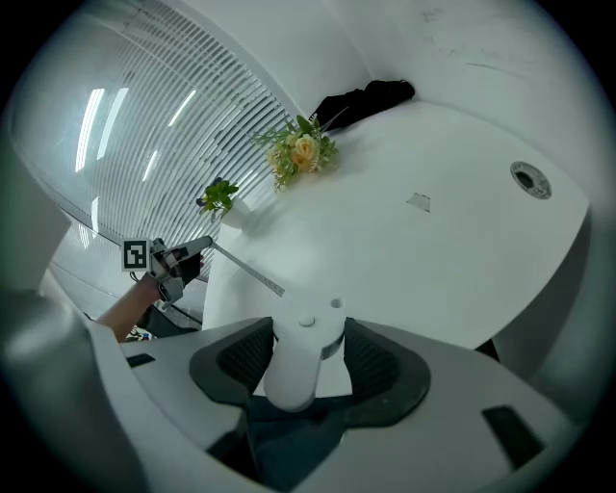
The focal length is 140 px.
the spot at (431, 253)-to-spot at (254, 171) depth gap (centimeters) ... 38
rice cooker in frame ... no
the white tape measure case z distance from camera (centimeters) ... 8
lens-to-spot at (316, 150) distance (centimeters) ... 24
